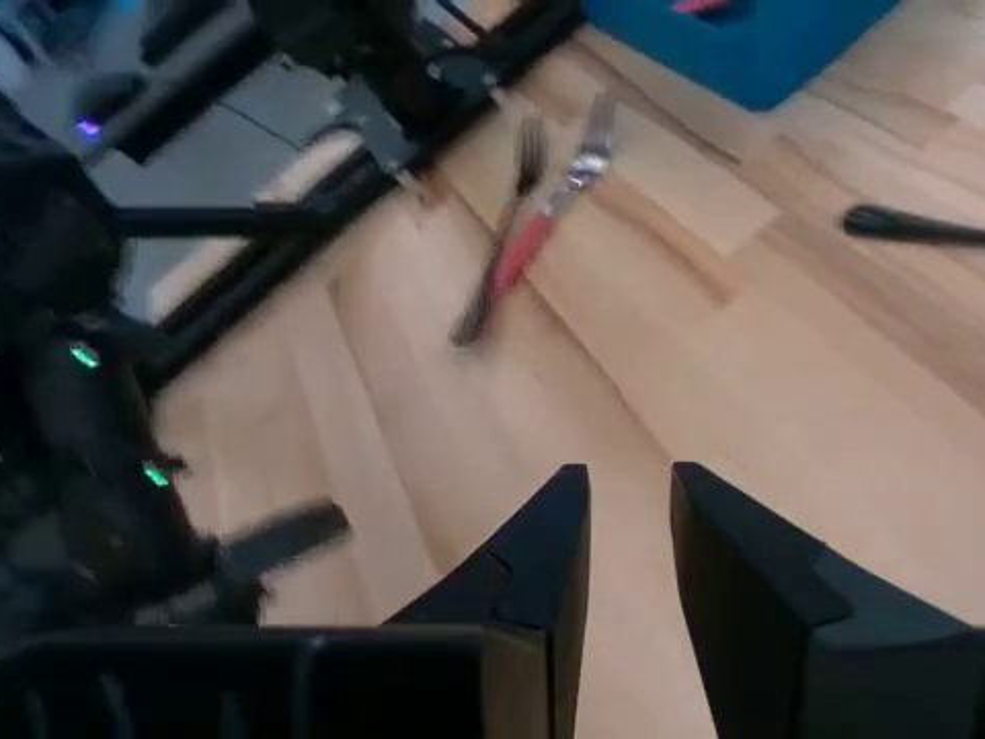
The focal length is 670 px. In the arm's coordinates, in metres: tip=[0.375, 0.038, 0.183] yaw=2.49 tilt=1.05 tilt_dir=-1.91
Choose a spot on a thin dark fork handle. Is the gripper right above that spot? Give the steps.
Thin dark fork handle: at (873, 222)
Where the gripper would land: (848, 681)
Error right in the picture ≈ 0.061 m
Error up in the picture ≈ 0.209 m
Picture right, in the arm's axes = (cos(yaw), sin(yaw)) = (cos(2.49), sin(2.49)) = (-0.795, 0.606)
Picture up, in the arm's axes = (-sin(yaw), cos(yaw)) = (-0.606, -0.795)
Move = error right * picture right + error up * picture up = 0.061 * (-0.795, 0.606) + 0.209 * (-0.606, -0.795) = (-0.175, -0.129) m
Target = tip + move = (0.375, 0.038) + (-0.175, -0.129) = (0.200, -0.091) m
Distance to move = sqrt((-0.175)^2 + (-0.129)^2) = 0.217 m
Lined up (within 0.02 m)? 0.217 >= 0.02, so no
